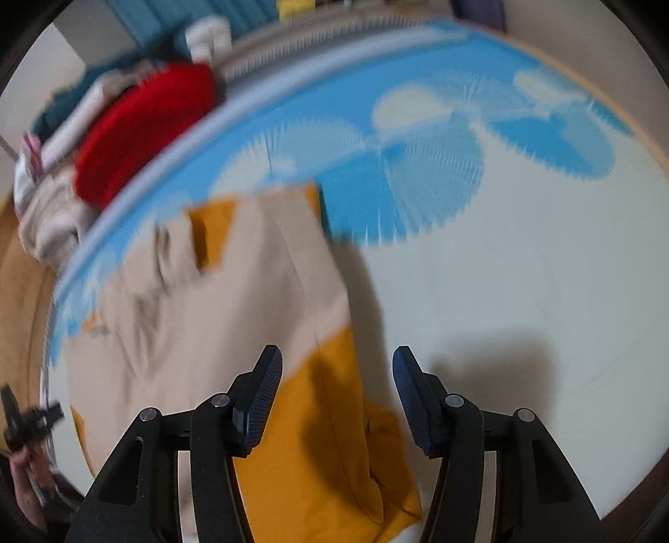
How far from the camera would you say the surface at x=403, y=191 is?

268 millimeters

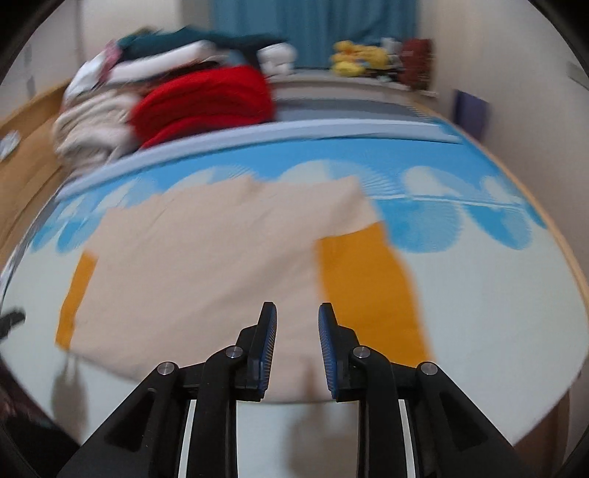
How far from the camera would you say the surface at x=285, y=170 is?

541 millimeters

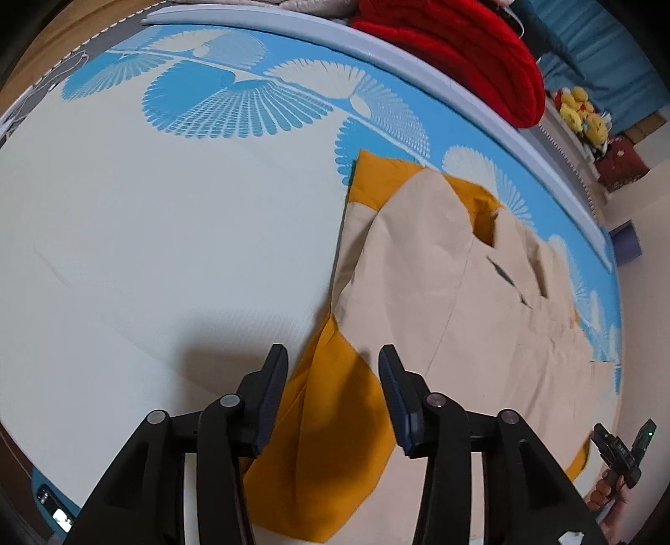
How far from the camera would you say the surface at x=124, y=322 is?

152 millimeters

